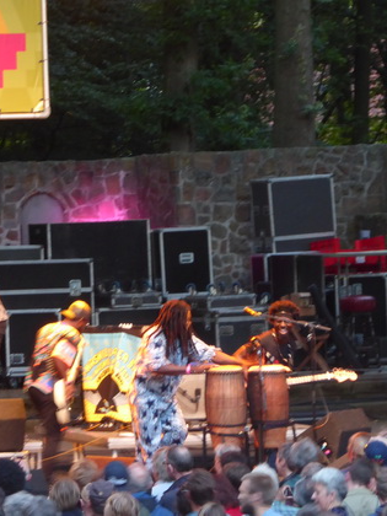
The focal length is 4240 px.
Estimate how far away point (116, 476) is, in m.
30.727
